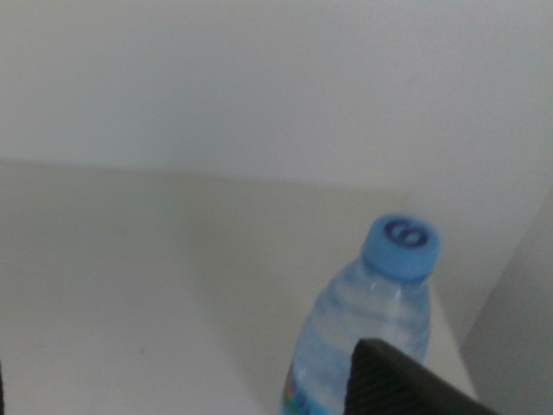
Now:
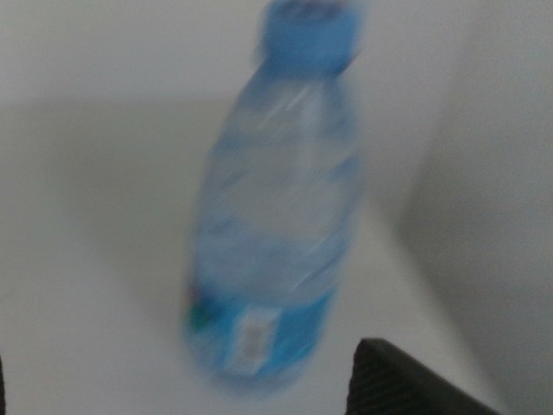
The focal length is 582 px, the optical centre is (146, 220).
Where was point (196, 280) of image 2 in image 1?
[293, 385]
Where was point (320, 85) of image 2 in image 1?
[405, 287]
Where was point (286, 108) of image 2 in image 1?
[378, 293]
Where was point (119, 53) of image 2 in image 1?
[246, 144]
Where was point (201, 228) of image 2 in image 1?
[303, 352]
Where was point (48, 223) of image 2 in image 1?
[175, 294]
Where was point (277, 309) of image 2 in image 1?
out of view
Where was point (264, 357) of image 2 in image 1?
out of view
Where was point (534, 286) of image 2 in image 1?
out of view
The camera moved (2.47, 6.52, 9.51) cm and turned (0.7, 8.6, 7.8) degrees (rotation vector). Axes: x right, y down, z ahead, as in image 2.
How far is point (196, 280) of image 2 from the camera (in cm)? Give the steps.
Same point in image 1: (293, 385)
Lens distortion: small
Corrected for the turn = (293, 385) rotated by (-0.7, -8.6, -7.8) degrees = (224, 373)
Disparity in y = 373 − 280 = 93 px
Pixels from centre = 373 − 220 = 153 px
Depth = (focal length × move down − pixels from centre × move ahead) ÷ disparity = (582 × 6.52 − 153 × 9.51) ÷ 93 = (3794.64 − 1455.03) ÷ 93 = 2339.61 ÷ 93 = 25.2 cm
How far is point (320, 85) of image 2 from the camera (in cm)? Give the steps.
Same point in image 1: (405, 287)
Lens distortion: small
Corrected for the turn = (405, 287) rotated by (-0.7, -8.6, -7.8) degrees = (313, 262)
Disparity in y = 262 − 85 = 177 px
Pixels from centre = 262 − 220 = 42 px
Depth = (focal length × move down − pixels from centre × move ahead) ÷ disparity = (582 × 6.52 − 42 × 9.51) ÷ 177 = (3794.64 − 399.42) ÷ 177 = 3395.22 ÷ 177 = 19.2 cm
